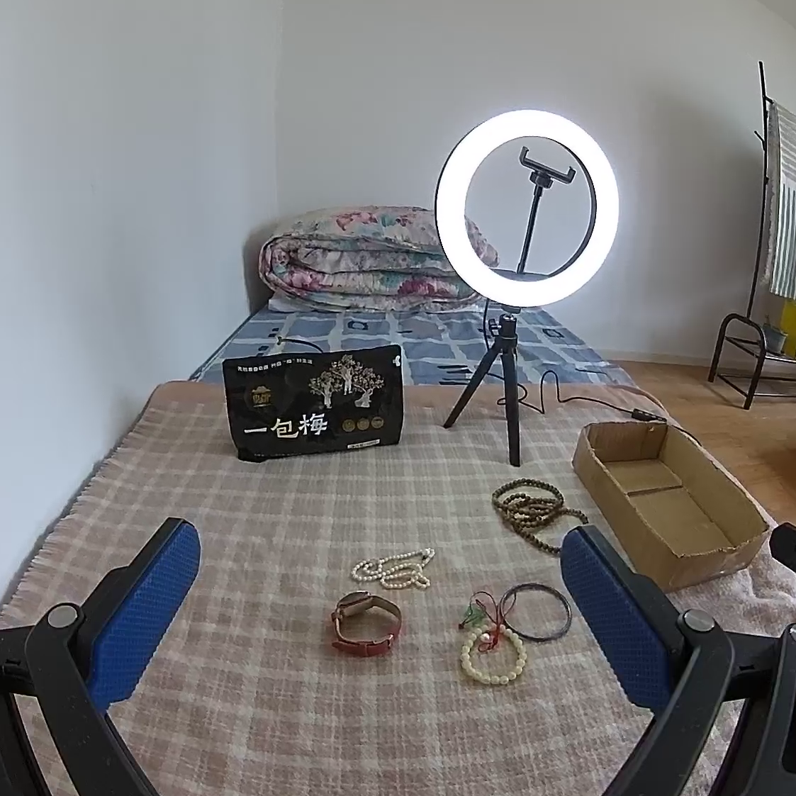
1. Trimming one side off the image so that the cardboard box at (683, 521) stays in, which side goes, the right or left?
left
2. If the camera pans left, does the cardboard box at (683, 521) leave the frame earlier or later than whatever is at the centre right now?
earlier
